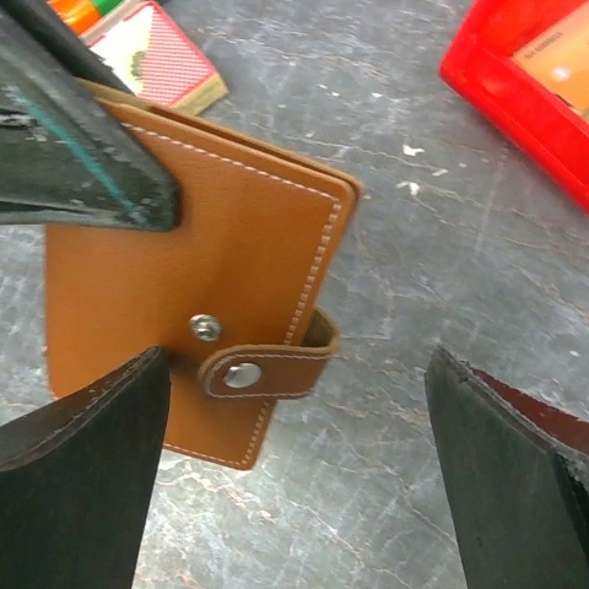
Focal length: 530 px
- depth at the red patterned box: 350 millimeters
